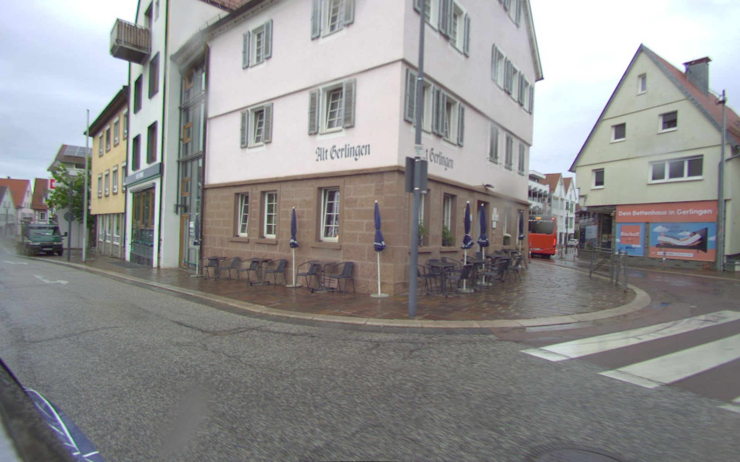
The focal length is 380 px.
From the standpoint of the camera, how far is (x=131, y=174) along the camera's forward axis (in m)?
22.0

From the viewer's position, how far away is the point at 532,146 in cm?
1669

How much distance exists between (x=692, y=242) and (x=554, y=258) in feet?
34.0

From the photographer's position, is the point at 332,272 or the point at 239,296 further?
the point at 239,296

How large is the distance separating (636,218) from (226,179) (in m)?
21.3

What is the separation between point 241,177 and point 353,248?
5514 mm

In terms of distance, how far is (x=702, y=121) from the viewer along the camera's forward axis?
721 inches

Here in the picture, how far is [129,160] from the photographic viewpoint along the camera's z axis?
22639 millimetres

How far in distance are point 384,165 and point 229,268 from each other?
252 inches

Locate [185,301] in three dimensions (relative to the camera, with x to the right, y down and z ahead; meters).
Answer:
(-7.38, 2.90, 15.90)

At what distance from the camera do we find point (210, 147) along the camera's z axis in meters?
14.3

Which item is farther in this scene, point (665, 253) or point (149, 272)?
point (665, 253)

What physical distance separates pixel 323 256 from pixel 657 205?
1936cm

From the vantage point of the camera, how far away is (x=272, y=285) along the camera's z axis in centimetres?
1137

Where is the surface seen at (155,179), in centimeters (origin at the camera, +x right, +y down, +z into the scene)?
(-953, -221, 1758)

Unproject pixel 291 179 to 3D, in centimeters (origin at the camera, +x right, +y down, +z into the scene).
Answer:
(-209, -139, 1108)

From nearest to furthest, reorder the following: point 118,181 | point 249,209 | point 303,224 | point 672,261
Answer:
point 303,224 < point 249,209 < point 672,261 < point 118,181

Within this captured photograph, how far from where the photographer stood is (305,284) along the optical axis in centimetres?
1055

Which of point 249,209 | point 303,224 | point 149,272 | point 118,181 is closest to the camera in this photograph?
point 303,224

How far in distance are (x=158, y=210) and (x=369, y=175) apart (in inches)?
481

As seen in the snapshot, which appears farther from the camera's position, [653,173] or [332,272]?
[653,173]

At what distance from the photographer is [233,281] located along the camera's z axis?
40.4 feet

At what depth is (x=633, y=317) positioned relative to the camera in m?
21.1
